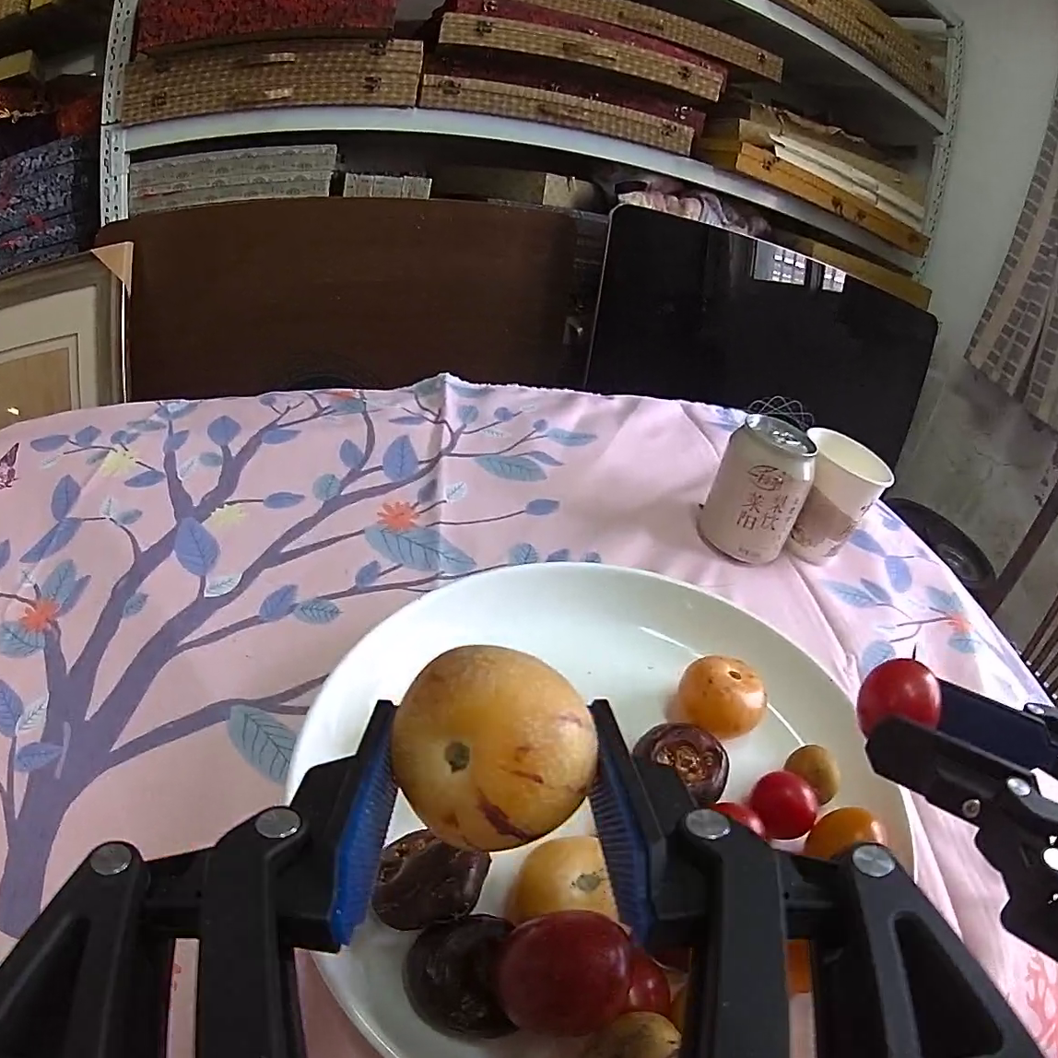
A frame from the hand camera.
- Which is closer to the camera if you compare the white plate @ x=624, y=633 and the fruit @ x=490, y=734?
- Closer: the fruit
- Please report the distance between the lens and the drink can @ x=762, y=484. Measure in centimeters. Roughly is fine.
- That's 33 centimeters.
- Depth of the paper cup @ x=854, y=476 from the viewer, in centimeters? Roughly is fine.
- 32 centimeters from the camera.
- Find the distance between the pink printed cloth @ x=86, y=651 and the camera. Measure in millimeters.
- Depth: 233 millimeters.
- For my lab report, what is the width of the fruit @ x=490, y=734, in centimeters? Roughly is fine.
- It's about 4 centimeters across.
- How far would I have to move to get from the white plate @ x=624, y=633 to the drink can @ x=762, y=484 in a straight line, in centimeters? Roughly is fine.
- It comes to 15 centimeters.
